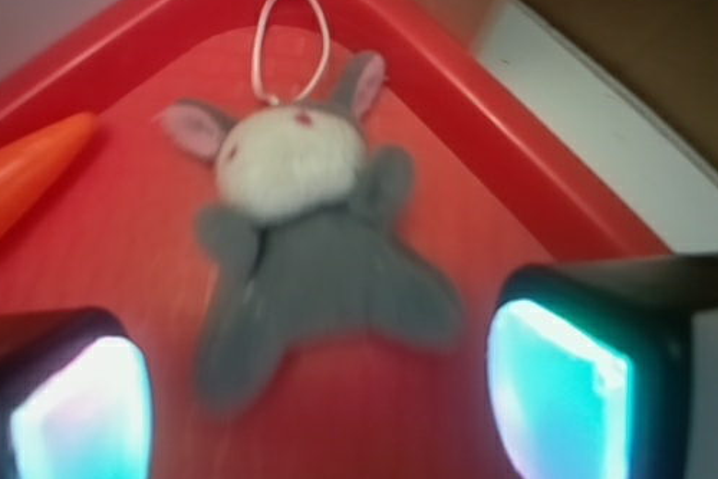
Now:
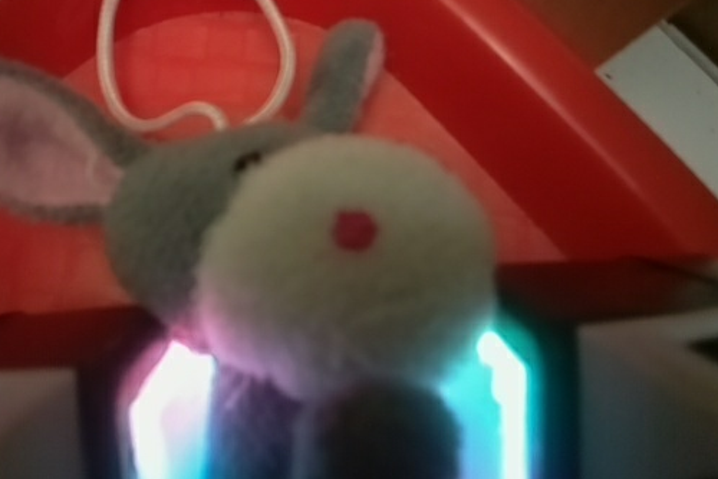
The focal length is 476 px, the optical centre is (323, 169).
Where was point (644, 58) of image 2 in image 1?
[531, 50]
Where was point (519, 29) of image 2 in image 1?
[425, 30]
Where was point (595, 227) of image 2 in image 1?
[474, 142]
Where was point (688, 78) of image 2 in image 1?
[563, 62]
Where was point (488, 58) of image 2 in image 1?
[409, 47]
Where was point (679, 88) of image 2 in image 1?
[556, 68]
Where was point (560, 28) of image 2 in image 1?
[448, 29]
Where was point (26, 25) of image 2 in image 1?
[154, 32]
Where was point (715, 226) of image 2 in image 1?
[534, 133]
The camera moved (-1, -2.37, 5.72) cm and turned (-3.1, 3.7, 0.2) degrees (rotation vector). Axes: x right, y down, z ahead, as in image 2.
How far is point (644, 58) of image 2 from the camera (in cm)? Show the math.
In image 1: (531, 50)
Lens distortion: too large to triangulate
Depth by eye ≈ 9.6 cm
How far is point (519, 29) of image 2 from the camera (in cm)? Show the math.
In image 1: (425, 30)
Lens distortion: small
Without the rotation = (425, 30) rotated by (3.1, -3.7, -0.2) degrees = (394, 3)
Shift in x = 394 − 519 = -125 px
Pixels from centre = 394 − 323 = 71 px
Depth = (focal length × move right − pixels from centre × move ahead) ÷ shift = (476 × (-1) − 71 × 5.72) ÷ (-125) = (-476 − 406.12) ÷ (-125) = -882.12 ÷ (-125) = 7.1 cm
